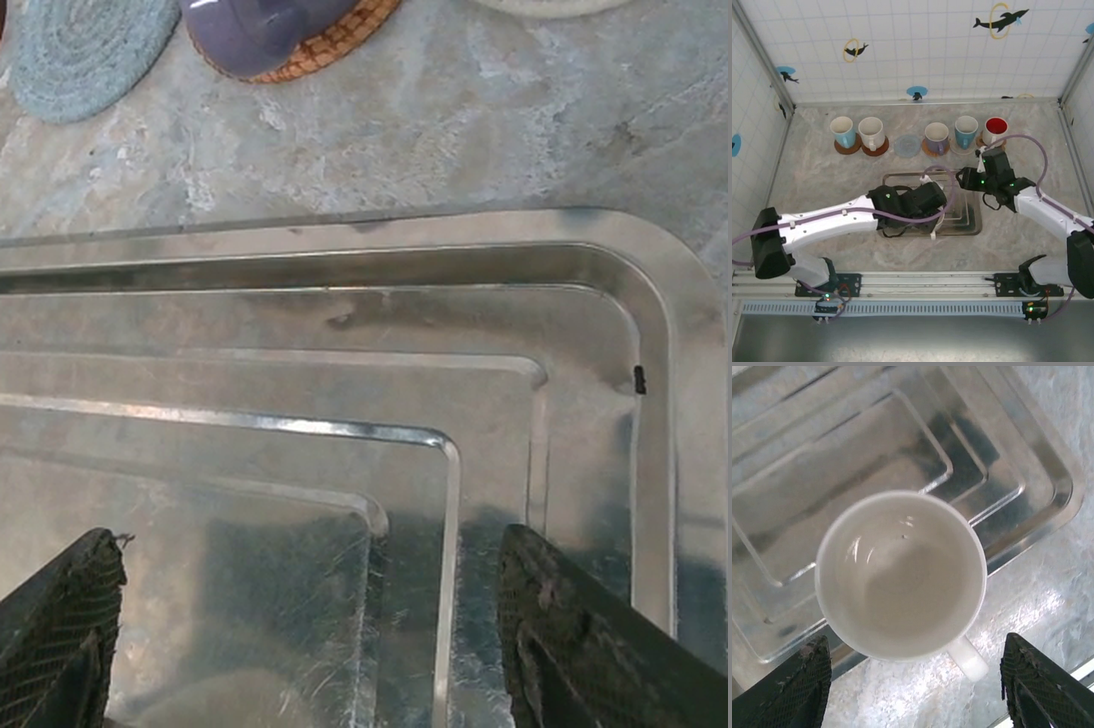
Looking down the gripper's axis, the fingertips are behind the woven coaster at column 339, row 31 by nineteen centimetres.
In the wrist camera image, the vertical offset of the woven coaster at column 339, row 31 from the gripper's pointing line is six centimetres up.
From the hand's current position, the woven coaster at column 339, row 31 is to the right.
